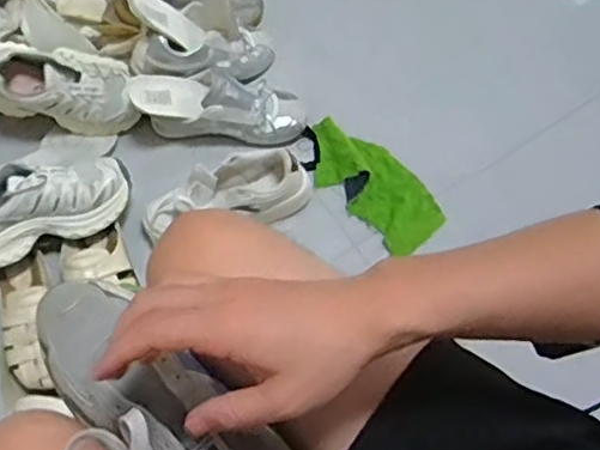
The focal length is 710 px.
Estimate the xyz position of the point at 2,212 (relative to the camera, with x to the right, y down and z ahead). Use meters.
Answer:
(-0.417, -0.018, 0.968)

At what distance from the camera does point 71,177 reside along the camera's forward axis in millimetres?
1013

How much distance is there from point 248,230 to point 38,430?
0.228 meters

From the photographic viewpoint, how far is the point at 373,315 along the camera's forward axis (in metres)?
0.405

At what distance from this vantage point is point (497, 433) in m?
0.514

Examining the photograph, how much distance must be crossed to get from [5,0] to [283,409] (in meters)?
1.011

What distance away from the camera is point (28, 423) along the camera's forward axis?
541mm

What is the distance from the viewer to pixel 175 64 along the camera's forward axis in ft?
3.646

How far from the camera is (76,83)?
1076 mm

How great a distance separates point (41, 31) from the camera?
3.795ft

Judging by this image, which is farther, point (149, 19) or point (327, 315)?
point (149, 19)

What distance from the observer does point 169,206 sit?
1.035 m

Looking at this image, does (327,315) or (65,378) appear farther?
(65,378)

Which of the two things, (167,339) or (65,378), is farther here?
(65,378)

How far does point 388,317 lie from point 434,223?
0.732m

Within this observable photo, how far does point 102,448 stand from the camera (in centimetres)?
40.6

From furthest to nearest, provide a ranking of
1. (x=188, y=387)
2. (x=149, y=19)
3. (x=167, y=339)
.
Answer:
(x=149, y=19) > (x=188, y=387) > (x=167, y=339)

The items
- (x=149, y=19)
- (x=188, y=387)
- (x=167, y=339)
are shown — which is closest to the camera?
(x=167, y=339)

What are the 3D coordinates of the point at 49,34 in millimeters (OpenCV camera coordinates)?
(-414, -315, 1143)

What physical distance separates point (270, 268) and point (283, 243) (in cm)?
3.5

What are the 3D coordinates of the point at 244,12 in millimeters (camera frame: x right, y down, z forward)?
(-100, -380, 1261)

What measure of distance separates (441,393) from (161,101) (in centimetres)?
72.6

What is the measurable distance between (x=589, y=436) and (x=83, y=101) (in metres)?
0.862
